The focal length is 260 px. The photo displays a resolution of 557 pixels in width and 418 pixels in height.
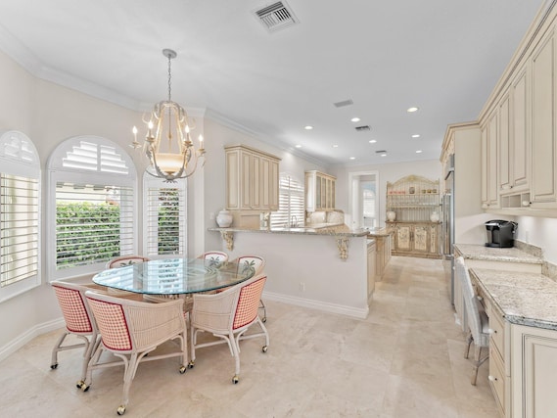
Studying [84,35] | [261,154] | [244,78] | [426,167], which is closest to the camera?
[84,35]

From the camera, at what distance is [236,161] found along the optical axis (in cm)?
454

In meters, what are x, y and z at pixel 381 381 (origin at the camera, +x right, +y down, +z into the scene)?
(0.85, 1.42, 2.15)

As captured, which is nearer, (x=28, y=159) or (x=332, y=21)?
(x=332, y=21)

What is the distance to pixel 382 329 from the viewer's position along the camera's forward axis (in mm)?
3076

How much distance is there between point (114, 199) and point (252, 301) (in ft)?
8.24

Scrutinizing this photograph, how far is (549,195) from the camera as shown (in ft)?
4.81

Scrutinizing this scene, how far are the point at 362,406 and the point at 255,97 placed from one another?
3.59 metres

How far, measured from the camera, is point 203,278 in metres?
2.61

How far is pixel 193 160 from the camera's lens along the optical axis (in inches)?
164

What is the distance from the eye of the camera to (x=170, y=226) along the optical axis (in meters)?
4.07

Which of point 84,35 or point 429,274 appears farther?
point 429,274

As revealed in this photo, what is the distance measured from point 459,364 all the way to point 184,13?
12.5 ft

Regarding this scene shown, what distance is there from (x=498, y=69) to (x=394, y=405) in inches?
135

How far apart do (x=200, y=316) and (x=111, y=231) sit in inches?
81.7

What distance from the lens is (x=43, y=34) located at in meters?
2.51

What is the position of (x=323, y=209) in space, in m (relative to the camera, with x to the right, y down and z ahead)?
(1.35, 0.01, 7.77)

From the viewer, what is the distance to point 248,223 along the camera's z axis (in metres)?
4.74

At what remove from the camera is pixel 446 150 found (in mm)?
4318

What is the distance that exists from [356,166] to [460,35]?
20.4ft

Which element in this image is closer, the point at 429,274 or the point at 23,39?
the point at 23,39

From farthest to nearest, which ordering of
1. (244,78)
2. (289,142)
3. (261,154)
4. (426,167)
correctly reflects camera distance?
(426,167) → (289,142) → (261,154) → (244,78)

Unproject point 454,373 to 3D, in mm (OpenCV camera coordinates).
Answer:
(1516, 1413, 2202)
